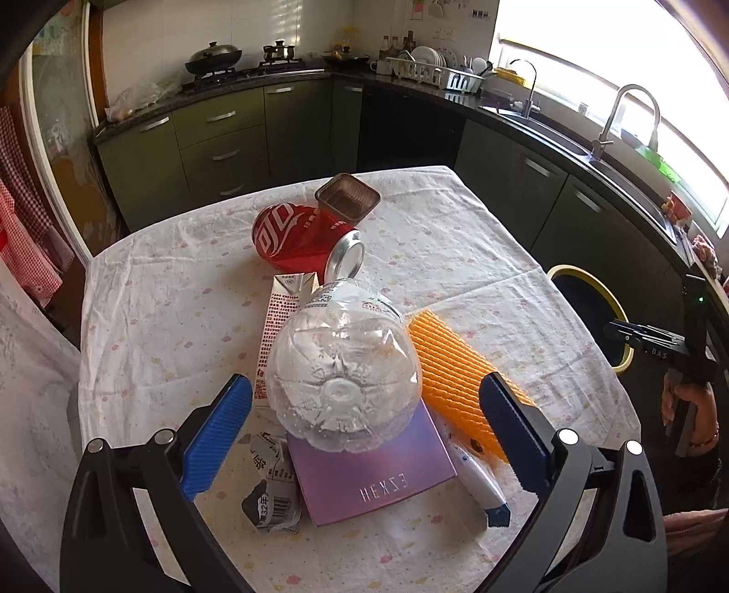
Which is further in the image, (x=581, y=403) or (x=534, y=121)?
(x=534, y=121)

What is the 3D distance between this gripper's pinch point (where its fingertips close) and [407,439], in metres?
0.044

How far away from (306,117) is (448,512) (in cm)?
164.7

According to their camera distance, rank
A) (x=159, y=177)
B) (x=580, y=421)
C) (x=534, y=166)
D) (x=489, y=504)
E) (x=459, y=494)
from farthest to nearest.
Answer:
(x=159, y=177) > (x=534, y=166) > (x=580, y=421) > (x=459, y=494) > (x=489, y=504)

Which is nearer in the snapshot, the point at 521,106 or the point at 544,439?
the point at 544,439

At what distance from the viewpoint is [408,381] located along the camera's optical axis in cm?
10.3

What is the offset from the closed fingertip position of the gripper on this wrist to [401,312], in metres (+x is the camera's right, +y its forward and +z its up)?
(0.040, 0.146, 0.024)

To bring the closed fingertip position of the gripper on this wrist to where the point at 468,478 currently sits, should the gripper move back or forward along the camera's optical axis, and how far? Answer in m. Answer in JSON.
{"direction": "forward", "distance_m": 0.033}

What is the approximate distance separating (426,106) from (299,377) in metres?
1.118

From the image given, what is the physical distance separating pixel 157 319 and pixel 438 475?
0.965 feet

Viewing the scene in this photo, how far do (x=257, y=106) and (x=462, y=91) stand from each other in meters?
1.005

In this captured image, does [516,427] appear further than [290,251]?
No

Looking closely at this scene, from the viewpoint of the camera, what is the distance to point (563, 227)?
2.198 feet

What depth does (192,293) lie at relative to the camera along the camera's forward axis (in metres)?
0.267

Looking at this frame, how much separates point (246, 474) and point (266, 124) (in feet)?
4.926

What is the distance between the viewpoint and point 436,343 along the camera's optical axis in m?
0.205

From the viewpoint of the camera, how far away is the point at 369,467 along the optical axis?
12.1 cm

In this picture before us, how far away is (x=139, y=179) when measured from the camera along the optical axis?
93.9cm

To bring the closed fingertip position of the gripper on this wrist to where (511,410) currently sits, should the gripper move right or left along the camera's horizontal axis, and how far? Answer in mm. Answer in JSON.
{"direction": "right", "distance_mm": 50}

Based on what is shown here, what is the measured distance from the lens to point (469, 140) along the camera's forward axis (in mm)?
806

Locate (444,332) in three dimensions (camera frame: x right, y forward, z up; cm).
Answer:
(6.6, 21.4, -2.5)

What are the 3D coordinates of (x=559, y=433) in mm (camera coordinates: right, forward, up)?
(59, 61, -39)

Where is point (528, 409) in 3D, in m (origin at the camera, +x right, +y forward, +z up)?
(0.055, 0.076, -0.036)

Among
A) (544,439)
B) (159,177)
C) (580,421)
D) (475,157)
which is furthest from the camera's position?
(159,177)

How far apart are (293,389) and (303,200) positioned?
31.3 cm

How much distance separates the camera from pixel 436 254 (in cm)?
33.6

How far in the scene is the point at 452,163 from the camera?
916 mm
